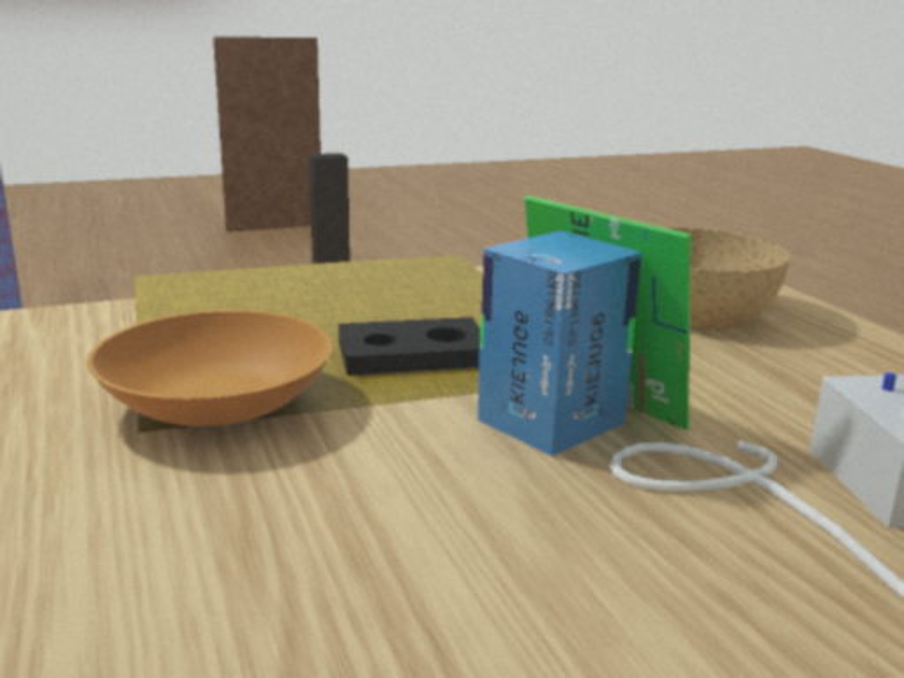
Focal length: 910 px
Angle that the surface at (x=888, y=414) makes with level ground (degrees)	1
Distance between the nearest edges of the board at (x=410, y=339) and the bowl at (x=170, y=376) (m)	0.025
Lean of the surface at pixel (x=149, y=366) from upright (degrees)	48
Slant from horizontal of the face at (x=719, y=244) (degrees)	85
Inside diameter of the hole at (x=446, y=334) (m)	0.029
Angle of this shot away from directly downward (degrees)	69
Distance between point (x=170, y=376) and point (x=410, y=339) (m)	0.159
